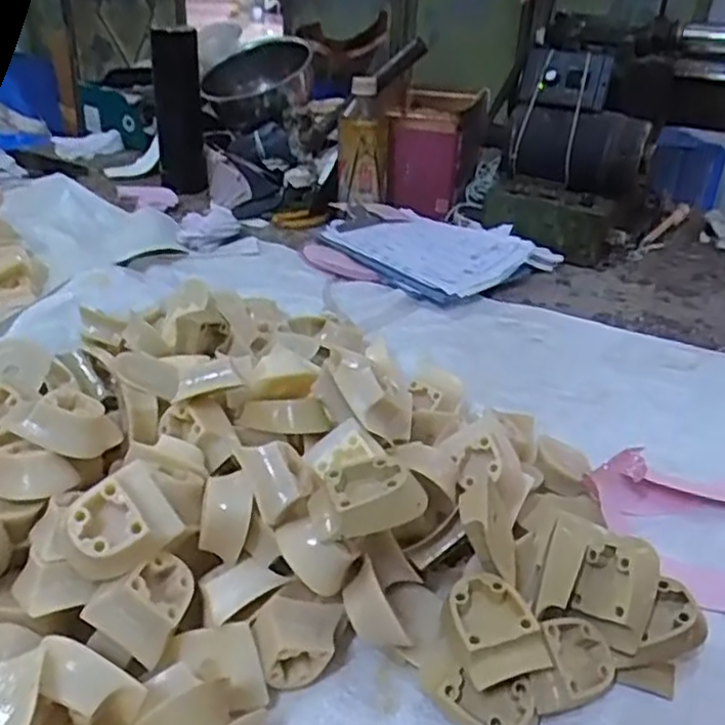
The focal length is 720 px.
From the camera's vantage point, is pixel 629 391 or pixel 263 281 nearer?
pixel 629 391

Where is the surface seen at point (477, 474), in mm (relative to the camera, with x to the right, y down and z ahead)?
(66, 64, 410)

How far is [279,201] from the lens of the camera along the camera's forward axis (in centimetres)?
98.9

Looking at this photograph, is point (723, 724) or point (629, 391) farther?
point (629, 391)

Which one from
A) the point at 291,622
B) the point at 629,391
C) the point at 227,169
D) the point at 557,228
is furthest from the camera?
the point at 227,169

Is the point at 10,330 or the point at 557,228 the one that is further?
the point at 557,228

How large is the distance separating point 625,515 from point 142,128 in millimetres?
1009

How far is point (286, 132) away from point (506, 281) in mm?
448

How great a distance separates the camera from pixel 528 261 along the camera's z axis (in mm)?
802

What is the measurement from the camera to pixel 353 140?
0.88 metres

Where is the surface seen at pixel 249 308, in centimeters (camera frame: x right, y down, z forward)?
(-10.4, -5.0, 66.1)

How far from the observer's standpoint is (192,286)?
578 millimetres

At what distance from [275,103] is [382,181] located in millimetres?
251

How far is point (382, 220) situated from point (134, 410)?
526 mm

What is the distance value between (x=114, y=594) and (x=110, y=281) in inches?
15.98

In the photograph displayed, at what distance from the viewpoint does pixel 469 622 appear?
346 millimetres

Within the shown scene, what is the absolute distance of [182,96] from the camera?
38.19 inches

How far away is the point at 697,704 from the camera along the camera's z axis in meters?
0.36

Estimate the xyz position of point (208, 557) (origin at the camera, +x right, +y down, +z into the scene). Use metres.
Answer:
(-0.077, 0.097, 0.357)

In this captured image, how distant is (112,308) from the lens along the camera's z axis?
63.3 cm

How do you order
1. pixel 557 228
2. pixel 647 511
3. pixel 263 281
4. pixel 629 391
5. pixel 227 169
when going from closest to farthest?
pixel 647 511
pixel 629 391
pixel 263 281
pixel 557 228
pixel 227 169

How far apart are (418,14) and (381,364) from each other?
2345mm

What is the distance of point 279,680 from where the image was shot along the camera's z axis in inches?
13.55
